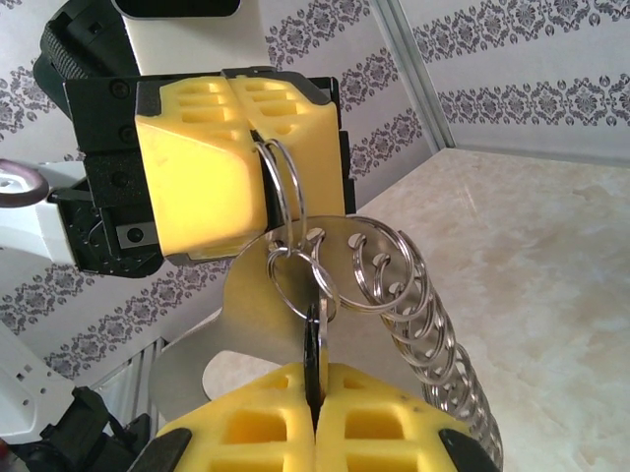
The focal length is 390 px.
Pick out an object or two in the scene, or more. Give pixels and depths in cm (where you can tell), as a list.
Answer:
- flat metal plate (241, 305)
- small ring (296, 280)
- key (312, 346): 7.9 cm

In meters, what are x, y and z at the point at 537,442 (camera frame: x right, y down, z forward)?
(0.171, 0.156, 0.294)

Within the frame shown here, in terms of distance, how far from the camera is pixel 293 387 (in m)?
0.079

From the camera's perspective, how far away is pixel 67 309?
71.1cm

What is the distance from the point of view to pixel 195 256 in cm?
9.8

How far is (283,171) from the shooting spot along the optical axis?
0.080 metres

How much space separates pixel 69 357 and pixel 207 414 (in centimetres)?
83.0

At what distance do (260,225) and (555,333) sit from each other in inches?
14.76

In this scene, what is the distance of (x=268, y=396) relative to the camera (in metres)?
0.074

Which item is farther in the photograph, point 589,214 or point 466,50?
point 466,50

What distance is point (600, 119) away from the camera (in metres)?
0.520

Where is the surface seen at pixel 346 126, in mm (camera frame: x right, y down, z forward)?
(63, -232, 789)

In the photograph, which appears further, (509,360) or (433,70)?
(433,70)

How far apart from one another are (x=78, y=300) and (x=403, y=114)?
74.1 centimetres

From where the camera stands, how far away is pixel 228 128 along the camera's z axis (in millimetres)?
87

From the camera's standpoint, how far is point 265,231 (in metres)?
0.085

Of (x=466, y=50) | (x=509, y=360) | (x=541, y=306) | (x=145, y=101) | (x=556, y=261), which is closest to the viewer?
(x=145, y=101)

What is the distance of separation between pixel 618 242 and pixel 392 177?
1.633 feet
